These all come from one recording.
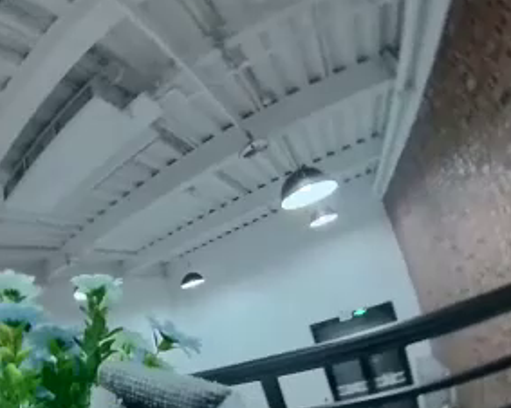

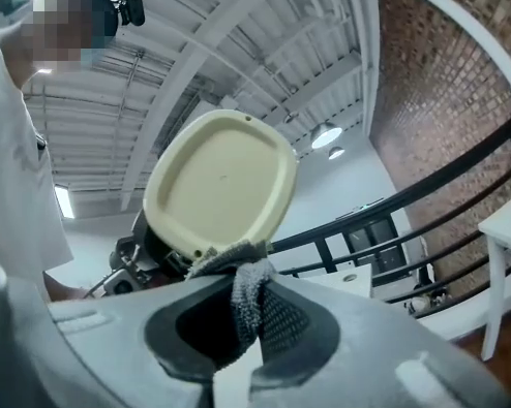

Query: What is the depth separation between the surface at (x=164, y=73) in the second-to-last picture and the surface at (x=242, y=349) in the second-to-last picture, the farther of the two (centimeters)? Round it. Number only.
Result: 373
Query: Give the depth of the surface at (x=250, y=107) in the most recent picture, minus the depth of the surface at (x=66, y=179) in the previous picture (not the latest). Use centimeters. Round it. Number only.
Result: 33
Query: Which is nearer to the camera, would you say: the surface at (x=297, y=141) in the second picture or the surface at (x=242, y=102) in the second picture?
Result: surface at (x=242, y=102) in the second picture
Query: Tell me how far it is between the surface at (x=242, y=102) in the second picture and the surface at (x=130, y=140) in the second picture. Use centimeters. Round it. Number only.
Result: 189
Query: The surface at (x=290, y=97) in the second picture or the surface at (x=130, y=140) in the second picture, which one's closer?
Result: surface at (x=130, y=140) in the second picture
